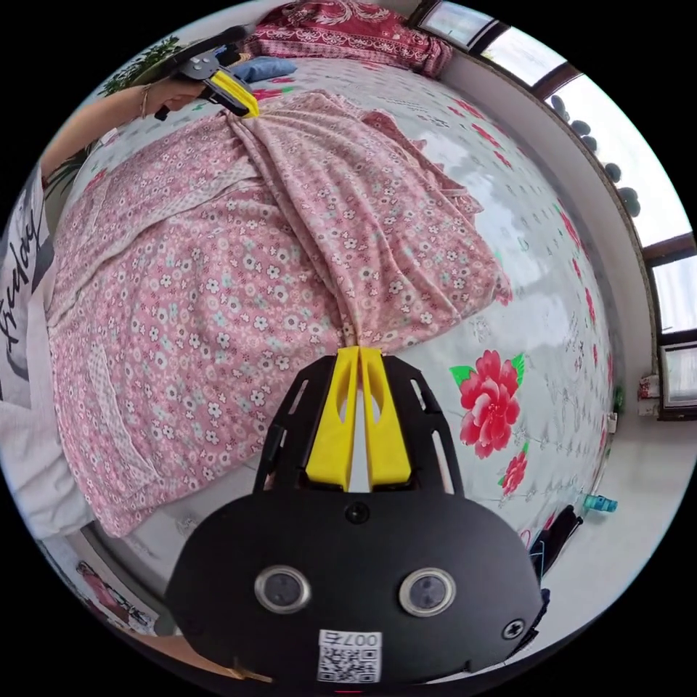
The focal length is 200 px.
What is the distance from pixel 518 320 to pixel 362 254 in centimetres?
25.2

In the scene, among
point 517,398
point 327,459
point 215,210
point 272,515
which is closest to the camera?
point 272,515

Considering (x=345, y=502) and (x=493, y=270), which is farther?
(x=493, y=270)

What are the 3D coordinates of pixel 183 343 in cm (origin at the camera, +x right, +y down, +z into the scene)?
(-13.7, -1.1, 13.4)

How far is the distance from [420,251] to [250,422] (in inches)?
8.32

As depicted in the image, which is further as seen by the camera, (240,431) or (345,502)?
(240,431)

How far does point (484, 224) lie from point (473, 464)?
0.34 metres

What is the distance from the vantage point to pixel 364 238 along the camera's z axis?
16.5 centimetres

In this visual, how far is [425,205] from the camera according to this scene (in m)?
0.18

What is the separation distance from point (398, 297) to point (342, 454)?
140 millimetres

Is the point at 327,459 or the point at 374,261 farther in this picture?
the point at 374,261

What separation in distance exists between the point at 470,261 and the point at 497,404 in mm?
175

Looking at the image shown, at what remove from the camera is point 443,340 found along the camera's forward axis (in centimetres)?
20.0

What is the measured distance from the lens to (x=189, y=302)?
0.14m

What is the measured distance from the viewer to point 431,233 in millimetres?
177

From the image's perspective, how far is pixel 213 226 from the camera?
0.14 meters

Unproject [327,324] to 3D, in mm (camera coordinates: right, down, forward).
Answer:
(-19, -26, 163)

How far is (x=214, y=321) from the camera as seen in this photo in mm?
136

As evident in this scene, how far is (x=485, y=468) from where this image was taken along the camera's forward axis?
0.678ft

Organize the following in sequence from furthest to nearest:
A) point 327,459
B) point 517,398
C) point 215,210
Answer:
point 517,398, point 215,210, point 327,459

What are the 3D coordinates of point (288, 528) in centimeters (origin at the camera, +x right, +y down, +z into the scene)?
(-1.6, 4.4, 4.0)

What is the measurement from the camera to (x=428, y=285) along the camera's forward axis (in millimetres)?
168

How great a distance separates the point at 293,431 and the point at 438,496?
0.177 ft
